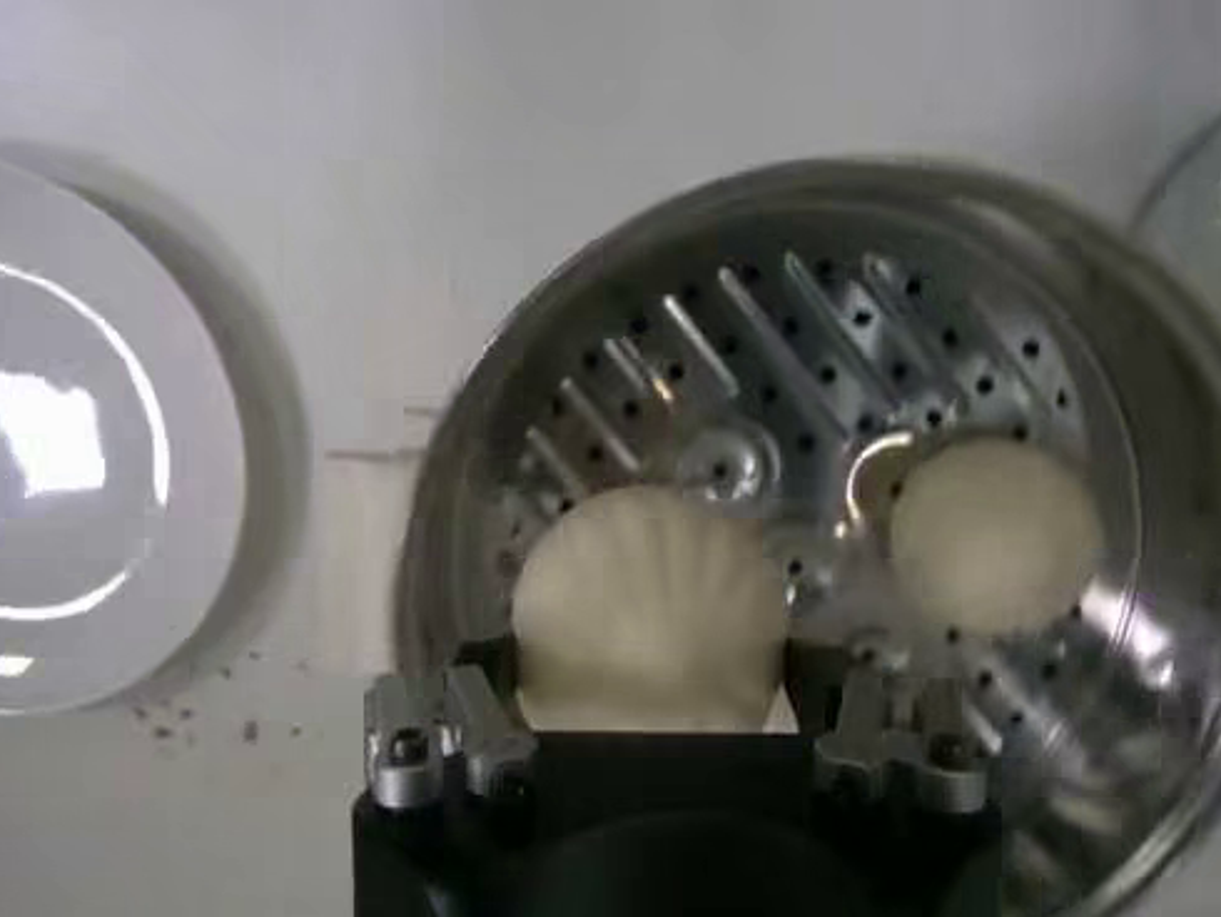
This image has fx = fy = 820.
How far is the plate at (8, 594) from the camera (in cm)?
48.3
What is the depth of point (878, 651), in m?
0.347
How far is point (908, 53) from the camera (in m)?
0.437
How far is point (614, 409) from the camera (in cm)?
32.9
